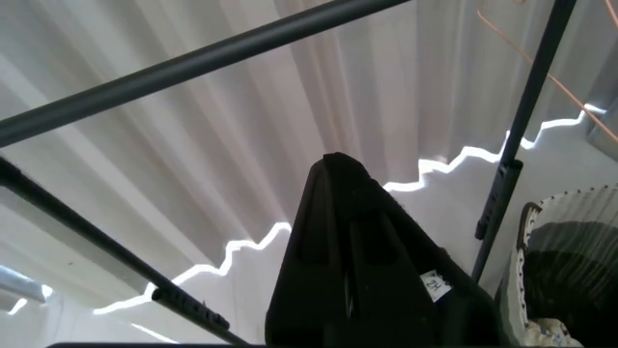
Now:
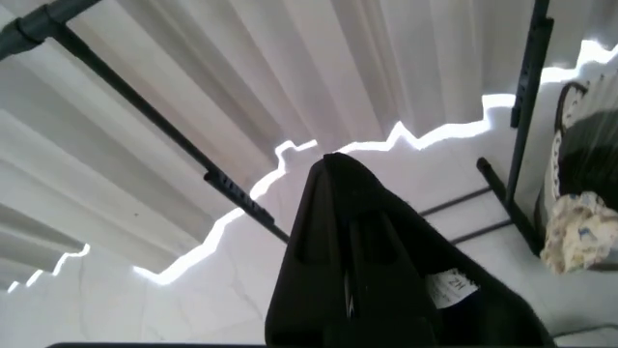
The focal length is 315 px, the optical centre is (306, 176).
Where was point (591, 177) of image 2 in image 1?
[541, 278]
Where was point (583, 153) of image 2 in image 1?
[535, 255]
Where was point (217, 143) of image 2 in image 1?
[170, 217]
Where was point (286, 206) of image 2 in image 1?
[240, 285]
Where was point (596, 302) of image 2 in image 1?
out of view
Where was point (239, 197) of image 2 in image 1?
[193, 311]
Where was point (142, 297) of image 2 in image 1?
out of view
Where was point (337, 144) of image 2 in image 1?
hidden
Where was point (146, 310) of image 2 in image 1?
out of view
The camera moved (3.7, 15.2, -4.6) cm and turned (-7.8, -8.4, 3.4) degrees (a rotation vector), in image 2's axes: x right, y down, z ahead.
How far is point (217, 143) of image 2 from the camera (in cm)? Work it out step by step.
Match in image 1: (170, 217)
Lens distortion: small
Corrected for the turn = (170, 217) rotated by (7.8, 8.4, -3.4) degrees = (224, 179)
Disparity in y = 179 - 143 = 36 px
Pixels from centre = 179 - 176 = 3 px
Depth = (focal length · move down - pixels from centre · move ahead) / disparity = (315 · 15.2 - 3 · (-4.6)) / 36 = (4788 - (-13.8)) / 36 = 4801.8 / 36 = 133.4 cm
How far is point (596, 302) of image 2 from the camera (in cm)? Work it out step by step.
Match in image 1: out of view, so can't triangulate
Depth ≈ 89.9 cm
